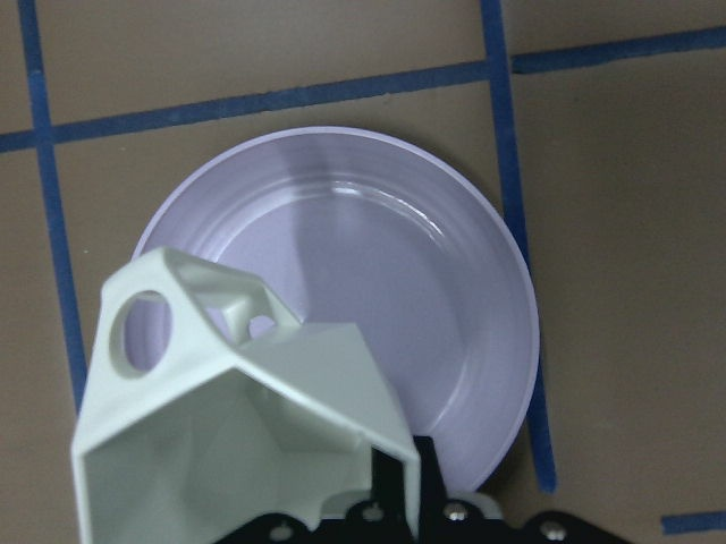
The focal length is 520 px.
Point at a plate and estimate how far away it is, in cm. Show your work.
Position in the image: (369, 235)
Opposite edges: (219, 156), (531, 388)
Size in the image = √((531 - 219)² + (388 - 156)²) = 389 px
Real size ≈ 17.9 cm
Depth = focal length · real size / size in the image = 520 · 17.9 / 389 = 23.9 cm
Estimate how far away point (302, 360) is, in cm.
13.1
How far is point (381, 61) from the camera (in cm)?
25.9
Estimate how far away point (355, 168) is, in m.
0.255
